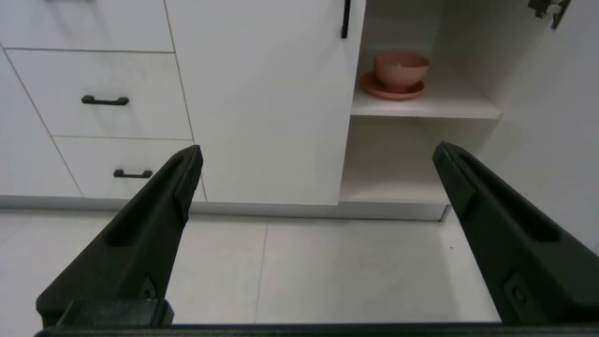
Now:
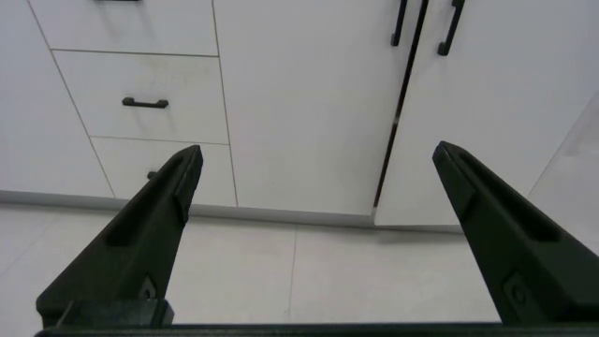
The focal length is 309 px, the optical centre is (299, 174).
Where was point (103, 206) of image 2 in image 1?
[74, 206]
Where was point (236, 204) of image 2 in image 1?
[205, 199]
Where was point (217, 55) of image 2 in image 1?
[173, 51]
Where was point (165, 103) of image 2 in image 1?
[125, 100]
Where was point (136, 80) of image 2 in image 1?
[94, 78]
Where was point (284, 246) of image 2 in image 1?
[254, 239]
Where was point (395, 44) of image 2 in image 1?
[344, 36]
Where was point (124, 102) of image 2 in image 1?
[84, 100]
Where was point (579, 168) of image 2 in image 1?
[526, 152]
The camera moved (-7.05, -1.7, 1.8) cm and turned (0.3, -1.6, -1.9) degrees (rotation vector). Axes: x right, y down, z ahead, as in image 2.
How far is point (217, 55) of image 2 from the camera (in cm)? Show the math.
Same point in image 1: (173, 51)
Lens distortion: small
Without the rotation = (173, 51) rotated by (-0.3, 1.6, 1.9) degrees = (187, 50)
Parallax in x = 187 − 217 = -30 px
Pixels from centre = 187 − 299 = -112 px
Depth = (focal length × move right − pixels from centre × move ahead) / parallax = (309 × (-7.05) − (-112) × 1.8) / (-30) = (-2178.45 − (-201.6)) / (-30) = -1976.85 / (-30) = 65.9 cm
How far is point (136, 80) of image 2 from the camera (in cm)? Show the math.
Same point in image 1: (94, 78)
Lens distortion: small
Without the rotation = (94, 78) rotated by (-0.3, 1.6, 1.9) degrees = (110, 75)
Parallax in x = 110 − 136 = -26 px
Pixels from centre = 110 − 299 = -189 px
Depth = (focal length × move right − pixels from centre × move ahead) / parallax = (309 × (-7.05) − (-189) × 1.8) / (-26) = (-2178.45 − (-340.2)) / (-26) = -1838.25 / (-26) = 70.7 cm
